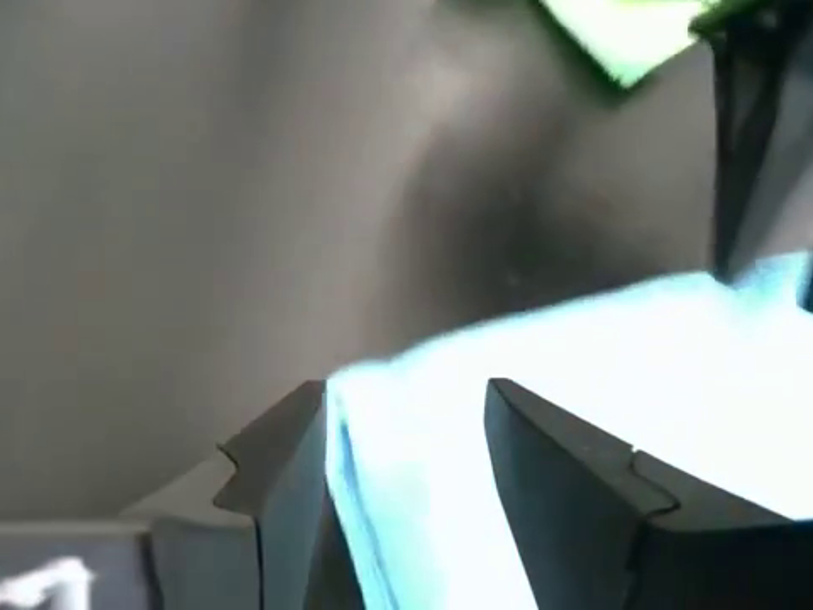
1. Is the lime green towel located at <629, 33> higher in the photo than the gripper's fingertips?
Yes.
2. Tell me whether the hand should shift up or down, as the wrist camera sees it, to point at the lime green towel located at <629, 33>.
Up.
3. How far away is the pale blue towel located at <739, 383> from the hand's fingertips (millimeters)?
136 millimetres.
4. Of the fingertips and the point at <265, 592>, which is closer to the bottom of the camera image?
The point at <265, 592>.
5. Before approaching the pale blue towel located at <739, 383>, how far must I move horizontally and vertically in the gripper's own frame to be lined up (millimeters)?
Right 117 millimetres / down 30 millimetres.
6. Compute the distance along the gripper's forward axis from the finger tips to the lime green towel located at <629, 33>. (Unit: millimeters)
138 millimetres.
